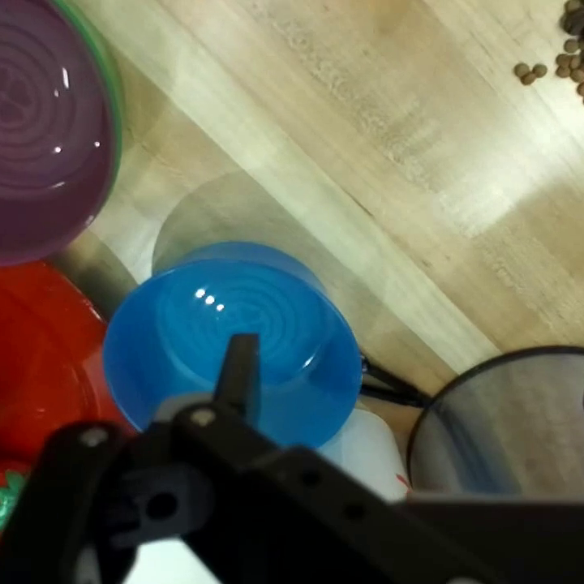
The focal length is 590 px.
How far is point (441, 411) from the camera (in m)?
0.33
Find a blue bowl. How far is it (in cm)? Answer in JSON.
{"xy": [252, 305], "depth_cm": 31.3}
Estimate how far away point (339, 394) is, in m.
0.30
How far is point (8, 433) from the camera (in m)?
0.35
